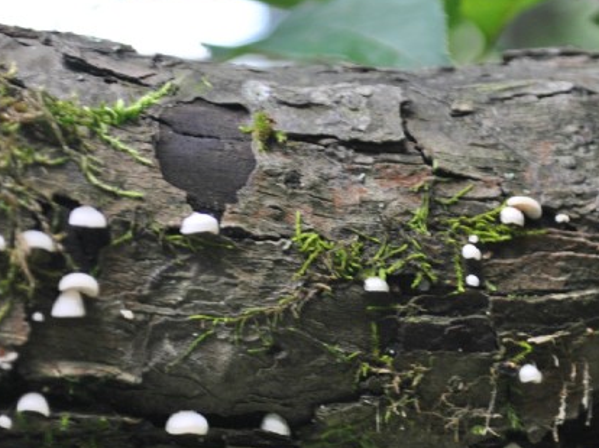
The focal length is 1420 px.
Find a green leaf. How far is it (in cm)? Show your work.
Position in the image: (368, 19)
Opposite edges: (232, 51), (440, 5)
Size in the image = √((440 − 232)² + (51 − 5)²) = 213 px
Real size ≈ 5.5 cm
Distance = focal length × real size ÷ size in the image = 1420 × 5.5 ÷ 213 = 36.7 cm
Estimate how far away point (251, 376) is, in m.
0.287
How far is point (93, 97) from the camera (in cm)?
28.9
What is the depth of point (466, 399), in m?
0.300
